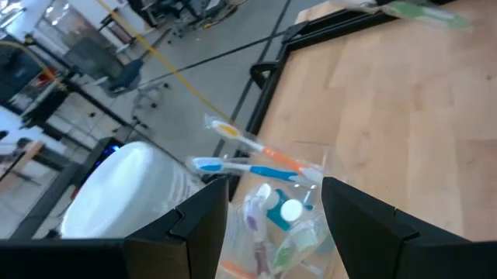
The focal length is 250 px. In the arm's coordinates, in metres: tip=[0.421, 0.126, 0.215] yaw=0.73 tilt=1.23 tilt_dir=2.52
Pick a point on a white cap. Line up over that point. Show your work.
White cap: pixel (292, 208)
Spot straight below the gripper: below the picture
Offset right in the picture ≈ -0.039 m
Offset up in the picture ≈ 0.064 m
Picture right, in the arm's axes = (cos(yaw), sin(yaw)) = (cos(0.73), sin(0.73)) = (0.745, 0.667)
Picture up, in the arm's axes = (-sin(yaw), cos(yaw)) = (-0.667, 0.745)
Move = offset right * picture right + offset up * picture up = -0.039 * (0.745, 0.667) + 0.064 * (-0.667, 0.745) = (-0.072, 0.022) m
Goal = tip + move = (0.421, 0.126) + (-0.072, 0.022) = (0.349, 0.148) m
Distance to move = sqrt((-0.072)^2 + 0.022^2) = 0.075 m
Already lined up (within 0.02 m)? 0.075 >= 0.02, so no
